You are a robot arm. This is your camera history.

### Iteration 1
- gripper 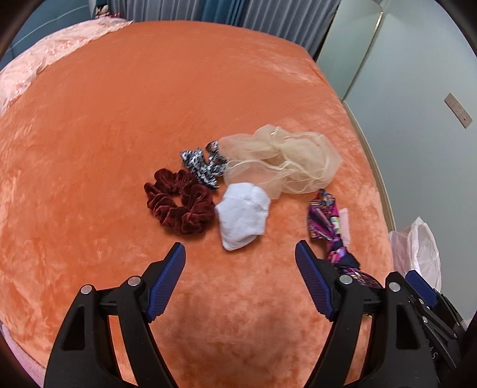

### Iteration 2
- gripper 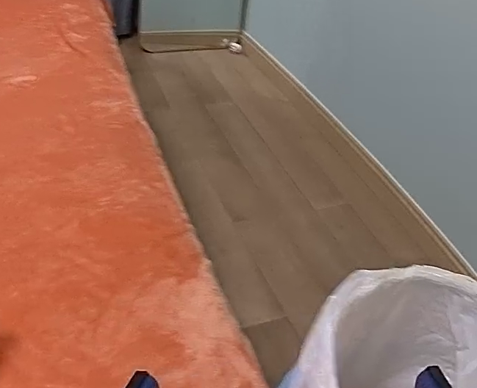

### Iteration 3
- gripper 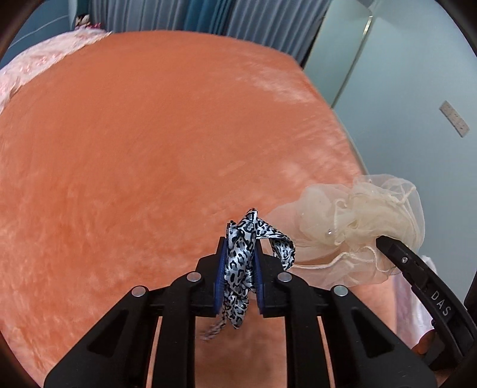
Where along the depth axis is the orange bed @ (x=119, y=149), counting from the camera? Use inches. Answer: approx. 9.1 inches
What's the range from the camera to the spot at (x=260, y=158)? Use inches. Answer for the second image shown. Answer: approx. 55.1 inches
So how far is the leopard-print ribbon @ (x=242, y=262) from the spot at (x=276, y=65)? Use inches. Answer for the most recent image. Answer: approx. 33.6 inches
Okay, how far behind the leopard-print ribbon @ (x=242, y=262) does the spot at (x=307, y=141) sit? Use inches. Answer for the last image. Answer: approx. 10.3 inches
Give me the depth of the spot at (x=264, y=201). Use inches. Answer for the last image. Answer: approx. 9.7 inches
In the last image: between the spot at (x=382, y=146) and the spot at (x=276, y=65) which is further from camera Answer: the spot at (x=382, y=146)
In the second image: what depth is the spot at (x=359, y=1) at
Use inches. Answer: approx. 51.4 inches
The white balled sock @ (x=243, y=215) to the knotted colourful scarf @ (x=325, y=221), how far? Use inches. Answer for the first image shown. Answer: approx. 4.4 inches
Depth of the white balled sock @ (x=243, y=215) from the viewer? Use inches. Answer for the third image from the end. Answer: approx. 7.2 inches
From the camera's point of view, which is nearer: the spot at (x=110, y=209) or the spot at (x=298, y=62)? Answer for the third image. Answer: the spot at (x=110, y=209)
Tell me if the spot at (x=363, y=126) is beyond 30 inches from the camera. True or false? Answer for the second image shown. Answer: true
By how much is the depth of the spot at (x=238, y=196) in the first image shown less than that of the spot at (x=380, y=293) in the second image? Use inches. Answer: 7.3 inches
